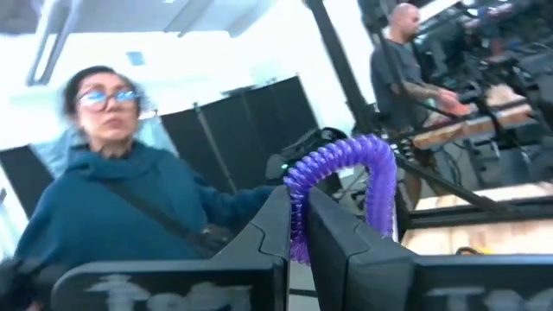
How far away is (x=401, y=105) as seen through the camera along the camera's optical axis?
6.344ft

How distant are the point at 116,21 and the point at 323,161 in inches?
165.99

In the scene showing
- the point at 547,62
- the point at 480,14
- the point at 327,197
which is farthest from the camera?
the point at 480,14

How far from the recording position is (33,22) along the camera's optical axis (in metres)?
2.945

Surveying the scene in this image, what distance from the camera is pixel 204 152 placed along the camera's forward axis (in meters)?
2.758

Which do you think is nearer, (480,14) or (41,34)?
(41,34)

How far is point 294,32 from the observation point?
404.3cm

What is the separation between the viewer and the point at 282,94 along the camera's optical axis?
3.738 metres

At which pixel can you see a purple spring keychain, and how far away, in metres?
(340, 153), 0.102 metres

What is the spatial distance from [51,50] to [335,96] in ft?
11.353

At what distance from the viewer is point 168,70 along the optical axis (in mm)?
3689

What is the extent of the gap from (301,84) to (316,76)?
0.251m

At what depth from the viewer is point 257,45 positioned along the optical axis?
425.7cm

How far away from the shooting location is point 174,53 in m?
3.813

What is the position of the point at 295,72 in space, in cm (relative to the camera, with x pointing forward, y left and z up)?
(416.9, -29.6, 119.3)

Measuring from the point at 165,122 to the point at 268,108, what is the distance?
1.370m

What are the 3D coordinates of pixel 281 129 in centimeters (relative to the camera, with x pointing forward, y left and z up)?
(358.8, -7.8, 30.9)

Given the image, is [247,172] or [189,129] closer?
[189,129]
